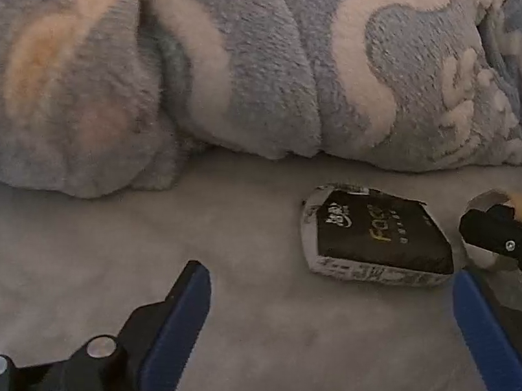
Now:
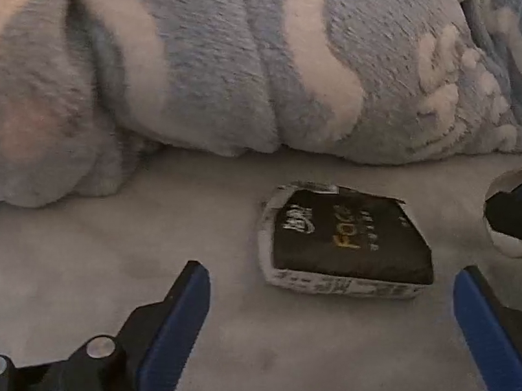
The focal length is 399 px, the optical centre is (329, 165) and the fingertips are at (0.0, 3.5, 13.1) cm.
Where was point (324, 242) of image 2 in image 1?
[361, 235]
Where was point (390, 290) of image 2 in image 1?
[416, 279]
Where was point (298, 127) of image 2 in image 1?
[340, 134]
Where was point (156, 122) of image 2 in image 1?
[214, 125]
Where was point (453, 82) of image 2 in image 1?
[470, 99]
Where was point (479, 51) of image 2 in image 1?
[492, 71]
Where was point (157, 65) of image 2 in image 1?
[223, 75]
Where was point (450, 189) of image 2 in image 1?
[464, 196]
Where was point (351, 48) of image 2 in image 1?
[388, 67]
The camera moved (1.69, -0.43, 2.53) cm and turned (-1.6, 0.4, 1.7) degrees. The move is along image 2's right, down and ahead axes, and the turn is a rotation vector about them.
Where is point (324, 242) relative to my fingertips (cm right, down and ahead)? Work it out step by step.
Same point in image 1: (361, 235)
Lens distortion: small
With the camera's turn undone = (361, 235) rotated by (1.6, -0.4, -1.7) degrees = (360, 223)
Parallax in x = 360 - 324 = 36 px
Pixels from centre = 360 - 329 = 31 px
Depth = (focal length · move right - pixels from centre · move ahead) / parallax = (399 · 1.69 - 31 · 2.53) / 36 = (674.31 - 78.43) / 36 = 595.88 / 36 = 16.6 cm
Right of the camera = (x - centre x) · depth / focal length = (324 - 329) · 16.6 / 399 = -0.2 cm
Down from the camera = (y - centre y) · depth / focal length = (242 - 165) · 16.6 / 399 = 3.2 cm
Offset = (right, down, depth) - fingertips = (-0.2, 3.2, 16.6) - (0.0, 3.5, 13.1) = (-0.2, -0.3, 3.5) cm
Would closing now pinch that exact spot? no
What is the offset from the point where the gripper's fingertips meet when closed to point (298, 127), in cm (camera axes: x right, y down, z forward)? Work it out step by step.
Same point in image 1: (340, 134)
Lens distortion: small
With the camera's turn undone = (340, 134) rotated by (1.6, -0.4, -1.7) degrees = (336, 122)
Parallax in x = 336 - 298 = 38 px
Pixels from centre = 336 - 329 = 7 px
Depth = (focal length · move right - pixels from centre · move ahead) / parallax = (399 · 1.69 - 7 · 2.53) / 38 = (674.31 - 17.71) / 38 = 656.6 / 38 = 17.3 cm
Right of the camera = (x - centre x) · depth / focal length = (298 - 329) · 17.3 / 399 = -1.3 cm
Down from the camera = (y - centre y) · depth / focal length = (127 - 165) · 17.3 / 399 = -1.6 cm
Offset = (right, down, depth) - fingertips = (-1.3, -1.6, 17.3) - (0.0, 3.5, 13.1) = (-1.3, -5.1, 4.2) cm
Would closing now pinch that exact spot? no
